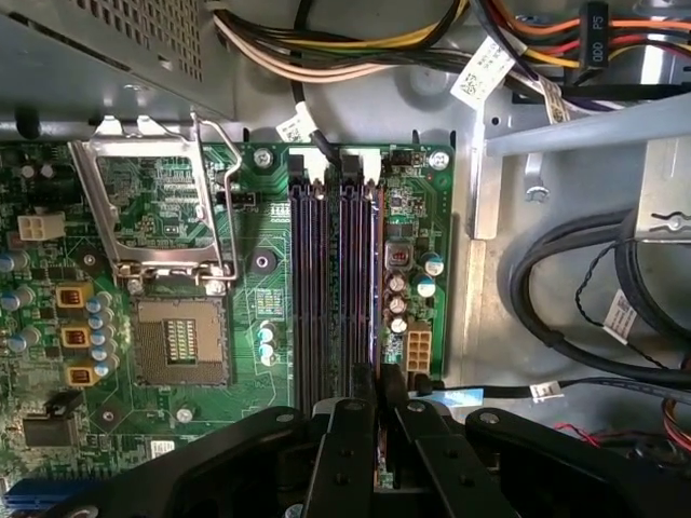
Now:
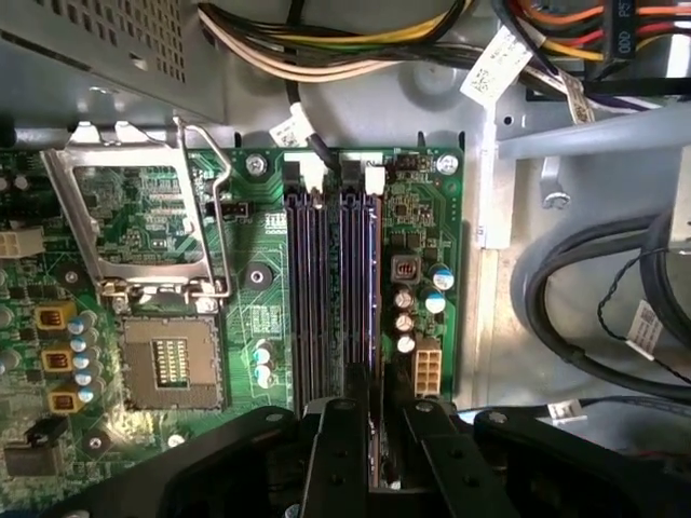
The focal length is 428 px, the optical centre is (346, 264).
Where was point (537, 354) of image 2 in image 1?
[521, 339]
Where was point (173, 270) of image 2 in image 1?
[185, 254]
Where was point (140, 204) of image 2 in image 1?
[155, 193]
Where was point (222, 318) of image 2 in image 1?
[229, 300]
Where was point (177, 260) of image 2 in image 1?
[189, 245]
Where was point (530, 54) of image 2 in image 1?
[513, 61]
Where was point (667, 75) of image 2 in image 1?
[641, 82]
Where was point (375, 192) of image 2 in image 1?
[371, 184]
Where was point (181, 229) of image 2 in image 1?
[193, 216]
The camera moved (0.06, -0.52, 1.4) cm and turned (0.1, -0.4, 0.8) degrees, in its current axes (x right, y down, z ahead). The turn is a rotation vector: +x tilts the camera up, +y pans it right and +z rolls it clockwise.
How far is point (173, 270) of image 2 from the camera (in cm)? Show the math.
In image 1: (185, 254)
Lens distortion: small
Corrected for the turn = (185, 254) rotated by (-0.1, 0.4, -0.8) degrees = (188, 257)
Parallax in x = 188 − 173 = 15 px
Pixels from centre = 188 − 346 = -158 px
Depth = (focal length × move right − pixels from centre × move ahead) / parallax = (428 × 0.06 − (-158) × 1.4) / 15 = (25.68 − (-221.2)) / 15 = 246.88 / 15 = 16.5 cm
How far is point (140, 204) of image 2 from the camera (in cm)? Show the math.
In image 1: (155, 193)
Lens distortion: small
Corrected for the turn = (155, 193) rotated by (-0.1, 0.4, -0.8) degrees = (158, 197)
Parallax in x = 158 − 140 = 18 px
Pixels from centre = 158 − 346 = -188 px
Depth = (focal length × move right − pixels from centre × move ahead) / parallax = (428 × 0.06 − (-188) × 1.4) / 18 = (25.68 − (-263.2)) / 18 = 288.88 / 18 = 16.0 cm
